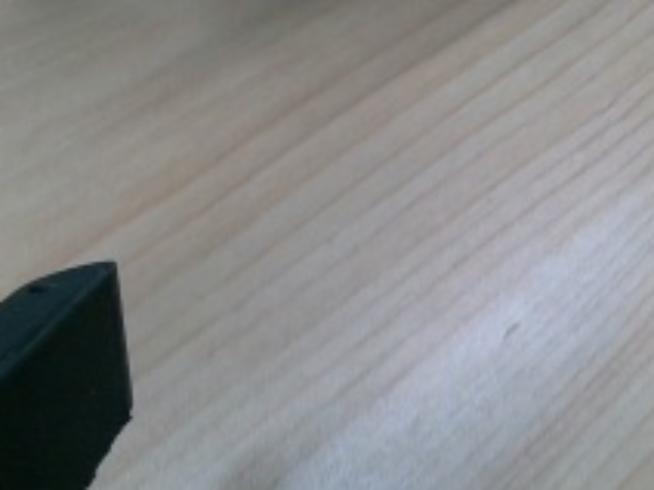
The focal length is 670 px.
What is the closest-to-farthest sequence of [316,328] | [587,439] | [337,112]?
[587,439]
[316,328]
[337,112]

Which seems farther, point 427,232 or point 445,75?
point 445,75

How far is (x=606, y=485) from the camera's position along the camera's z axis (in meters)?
0.152

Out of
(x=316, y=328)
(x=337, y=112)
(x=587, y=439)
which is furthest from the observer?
(x=337, y=112)

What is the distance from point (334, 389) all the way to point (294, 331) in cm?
2.0

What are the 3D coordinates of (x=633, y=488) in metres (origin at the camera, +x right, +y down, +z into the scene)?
(0.071, 0.057, 0.151)

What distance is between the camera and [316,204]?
0.667 feet

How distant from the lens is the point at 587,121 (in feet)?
0.684

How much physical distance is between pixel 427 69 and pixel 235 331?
4.34 inches

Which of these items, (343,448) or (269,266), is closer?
(343,448)

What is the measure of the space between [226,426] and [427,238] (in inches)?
2.97

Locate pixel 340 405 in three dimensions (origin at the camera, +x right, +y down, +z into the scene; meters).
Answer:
(0.004, 0.041, 0.170)

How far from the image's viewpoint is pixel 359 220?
7.81 inches

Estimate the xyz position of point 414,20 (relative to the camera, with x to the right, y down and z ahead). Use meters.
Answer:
(0.032, -0.082, 0.241)

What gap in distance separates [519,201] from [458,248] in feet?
0.081

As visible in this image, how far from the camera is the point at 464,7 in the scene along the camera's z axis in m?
0.242

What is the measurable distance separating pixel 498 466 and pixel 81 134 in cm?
16.9

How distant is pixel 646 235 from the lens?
186 millimetres

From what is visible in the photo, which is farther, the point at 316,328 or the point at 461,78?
the point at 461,78

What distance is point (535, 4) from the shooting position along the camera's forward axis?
0.778ft

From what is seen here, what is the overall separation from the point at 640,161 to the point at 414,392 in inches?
3.96

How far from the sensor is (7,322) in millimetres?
79

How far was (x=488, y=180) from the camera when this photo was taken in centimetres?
20.1
